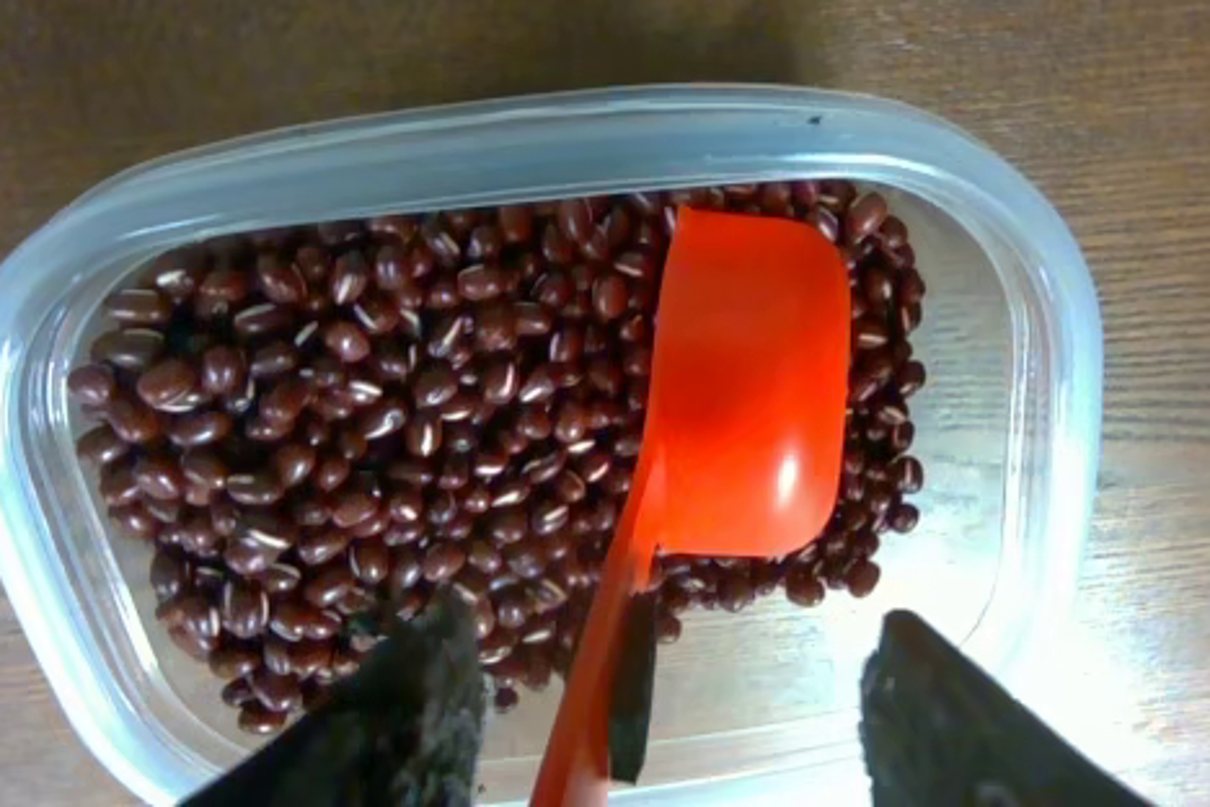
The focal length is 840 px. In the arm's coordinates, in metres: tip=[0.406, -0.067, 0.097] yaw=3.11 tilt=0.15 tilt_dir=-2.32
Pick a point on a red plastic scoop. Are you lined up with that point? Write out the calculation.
Red plastic scoop: at (745, 420)
Going straight down, the gripper lands at: (652, 442)
Gap right in the image: about 0.010 m
Gap up in the image: about 0.017 m
Image right, in the arm's axes = (cos(yaw), sin(yaw)) = (cos(3.11), sin(3.11)) = (-1.000, 0.032)
Image up, in the arm's axes = (-sin(yaw), cos(yaw)) = (-0.032, -1.000)
Move = gap right * image right + gap up * image up = 0.010 * (-1.000, 0.032) + 0.017 * (-0.032, -1.000) = (-0.011, -0.017) m
Goal = tip + move = (0.406, -0.067) + (-0.011, -0.017) = (0.395, -0.084) m
Length of the move = sqrt((-0.011)^2 + (-0.017)^2) = 0.02025 m
Lined up (within 0.02 m)? 0.02025 >= 0.02, so no
